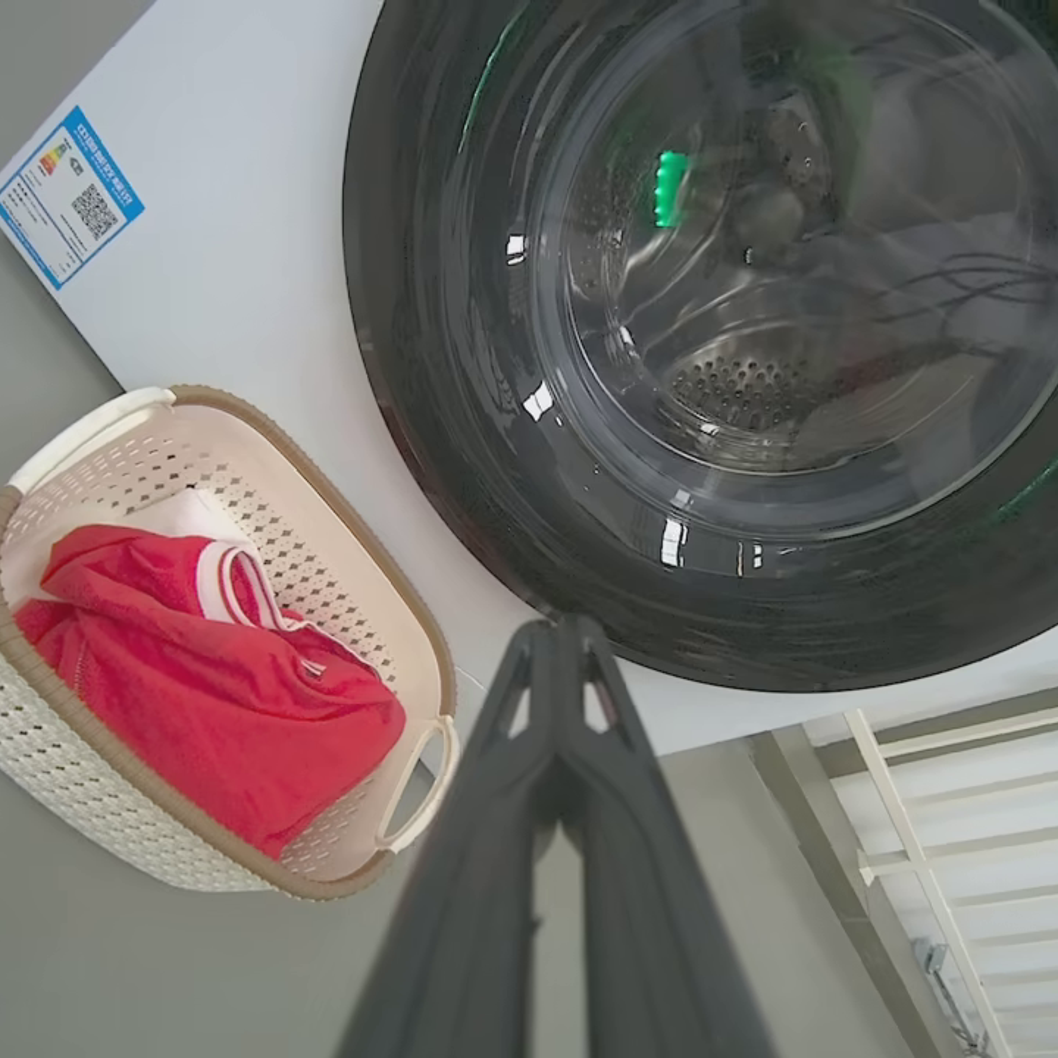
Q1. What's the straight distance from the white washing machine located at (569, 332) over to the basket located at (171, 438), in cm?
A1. Approximately 24.7 cm

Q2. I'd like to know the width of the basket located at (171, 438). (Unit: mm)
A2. Approximately 273 mm

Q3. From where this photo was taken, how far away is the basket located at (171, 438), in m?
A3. Approximately 0.428 m

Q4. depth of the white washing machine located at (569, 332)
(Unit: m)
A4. Approximately 0.413 m

